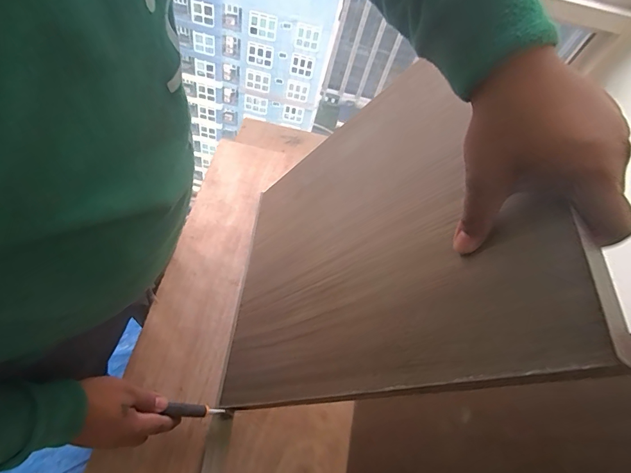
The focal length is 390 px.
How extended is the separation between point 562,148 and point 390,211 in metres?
0.205

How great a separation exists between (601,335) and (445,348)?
0.321 ft

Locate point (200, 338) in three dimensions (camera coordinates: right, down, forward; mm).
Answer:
(-178, 155, 584)

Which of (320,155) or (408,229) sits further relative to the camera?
(320,155)

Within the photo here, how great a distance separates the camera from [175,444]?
500mm

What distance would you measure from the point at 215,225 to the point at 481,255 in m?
0.486

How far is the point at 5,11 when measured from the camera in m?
0.138

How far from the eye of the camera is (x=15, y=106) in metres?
0.153

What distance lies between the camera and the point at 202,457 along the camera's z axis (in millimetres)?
496

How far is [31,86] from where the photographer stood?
15.5 centimetres

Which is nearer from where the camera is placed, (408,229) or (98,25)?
(98,25)

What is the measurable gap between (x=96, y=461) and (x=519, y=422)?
483mm

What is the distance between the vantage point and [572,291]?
0.807ft

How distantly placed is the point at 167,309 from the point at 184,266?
0.269ft

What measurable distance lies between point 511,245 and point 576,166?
6.4cm

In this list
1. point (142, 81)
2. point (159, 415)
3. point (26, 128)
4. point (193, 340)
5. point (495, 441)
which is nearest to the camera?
point (26, 128)

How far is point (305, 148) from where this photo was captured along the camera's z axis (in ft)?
2.752

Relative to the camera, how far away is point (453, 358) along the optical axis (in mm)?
291

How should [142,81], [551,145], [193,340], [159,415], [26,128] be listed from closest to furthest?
[26,128], [142,81], [551,145], [159,415], [193,340]

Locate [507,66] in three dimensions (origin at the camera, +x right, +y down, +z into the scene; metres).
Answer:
(0.117, -0.105, 0.255)

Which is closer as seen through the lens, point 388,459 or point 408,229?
point 408,229

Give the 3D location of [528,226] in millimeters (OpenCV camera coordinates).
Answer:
(145, -7, 285)

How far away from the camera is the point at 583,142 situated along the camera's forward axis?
0.825 feet
